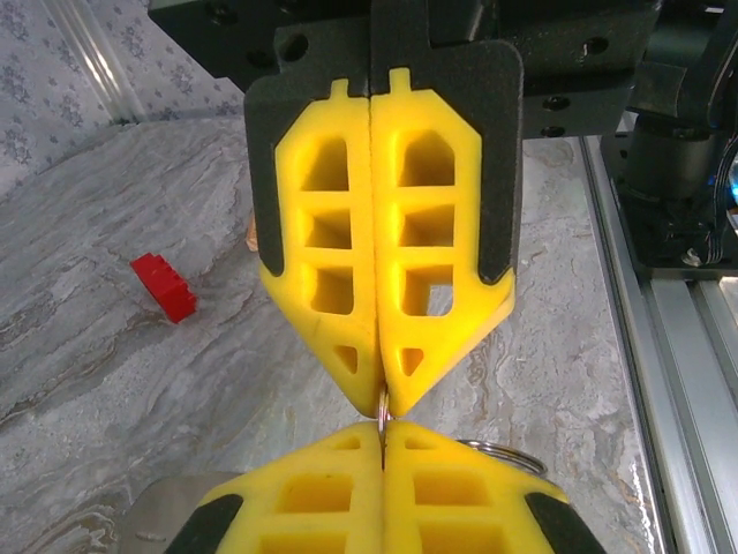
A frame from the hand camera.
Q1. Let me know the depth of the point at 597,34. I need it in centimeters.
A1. 9.4 centimeters

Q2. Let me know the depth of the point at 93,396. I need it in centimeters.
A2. 32.0 centimeters

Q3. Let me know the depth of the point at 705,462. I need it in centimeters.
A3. 22.5 centimeters

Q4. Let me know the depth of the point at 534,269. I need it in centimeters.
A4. 34.0 centimeters

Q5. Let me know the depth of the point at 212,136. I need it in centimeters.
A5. 62.2 centimeters

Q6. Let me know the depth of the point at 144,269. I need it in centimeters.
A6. 36.8 centimeters

